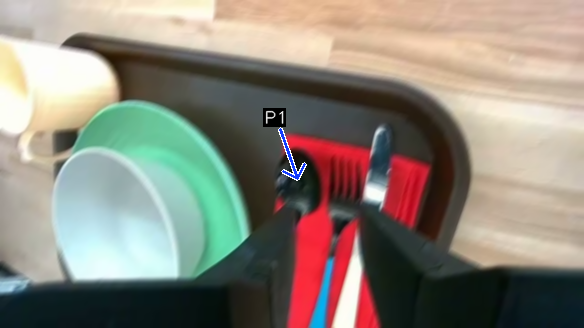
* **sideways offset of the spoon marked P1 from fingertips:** left 1.1cm
